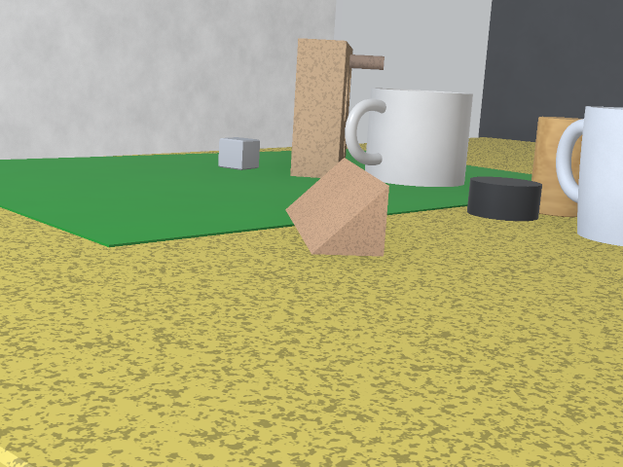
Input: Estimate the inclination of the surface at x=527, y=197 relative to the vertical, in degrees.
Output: approximately 0 deg
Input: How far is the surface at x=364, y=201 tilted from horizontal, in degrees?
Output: approximately 44 deg
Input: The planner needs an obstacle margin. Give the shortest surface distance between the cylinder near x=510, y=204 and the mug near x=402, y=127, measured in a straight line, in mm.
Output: approximately 100 mm
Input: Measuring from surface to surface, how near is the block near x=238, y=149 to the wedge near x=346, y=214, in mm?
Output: approximately 202 mm
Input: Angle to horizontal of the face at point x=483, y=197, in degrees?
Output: approximately 90 deg
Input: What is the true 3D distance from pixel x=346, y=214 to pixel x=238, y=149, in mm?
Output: approximately 322 mm
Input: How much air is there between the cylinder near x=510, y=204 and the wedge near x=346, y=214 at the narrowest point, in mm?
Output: approximately 95 mm
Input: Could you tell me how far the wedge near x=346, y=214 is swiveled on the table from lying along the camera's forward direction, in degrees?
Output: approximately 8 deg
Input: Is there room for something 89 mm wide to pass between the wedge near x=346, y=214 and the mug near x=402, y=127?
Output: yes
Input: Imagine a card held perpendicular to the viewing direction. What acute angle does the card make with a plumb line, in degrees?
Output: approximately 11 deg
